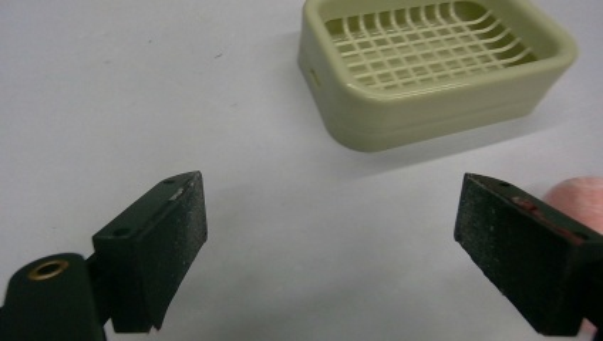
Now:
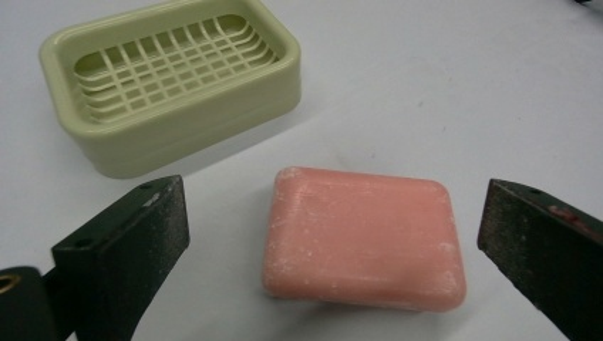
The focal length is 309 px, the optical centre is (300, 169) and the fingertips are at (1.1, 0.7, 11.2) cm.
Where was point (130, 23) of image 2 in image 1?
out of view
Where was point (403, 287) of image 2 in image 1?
out of view
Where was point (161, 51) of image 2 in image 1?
[397, 28]
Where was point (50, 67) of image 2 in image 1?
[315, 22]
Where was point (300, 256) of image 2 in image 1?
out of view
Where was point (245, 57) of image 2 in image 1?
[487, 48]
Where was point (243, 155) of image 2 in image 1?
[481, 153]
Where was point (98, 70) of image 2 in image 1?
[338, 36]
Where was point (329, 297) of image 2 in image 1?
out of view
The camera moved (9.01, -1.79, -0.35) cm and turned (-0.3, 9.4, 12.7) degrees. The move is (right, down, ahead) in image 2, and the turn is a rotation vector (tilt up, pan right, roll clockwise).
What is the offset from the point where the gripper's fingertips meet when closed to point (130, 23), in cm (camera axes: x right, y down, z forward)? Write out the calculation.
In image 1: out of view, so can't triangulate
Estimated depth ≈ 17.3 cm
Right of the camera ≈ -9.6 cm
Down from the camera ≈ -8.3 cm
From the fingertips = (right, down, depth) - fingertips = (-9.6, -8.3, 17.3) - (1.1, 0.7, 11.2) = (-10.7, -9.0, 6.1) cm
Would the fingertips close on that exact spot? no
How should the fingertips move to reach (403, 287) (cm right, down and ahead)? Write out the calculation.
In image 1: out of view, so can't triangulate
Estimated depth ≈ 10.7 cm
Right of the camera = (x - centre x) * depth / focal length = (403 - 300) * 10.7 / 309 = 3.6 cm
Down from the camera = (y - centre y) * depth / focal length = (287 - 169) * 10.7 / 309 = 4.1 cm
From the fingertips = (right, down, depth) - fingertips = (3.6, 4.1, 10.7) - (1.1, 0.7, 11.2) = (2.5, 3.4, -0.5) cm
Would the fingertips close on that exact spot? no
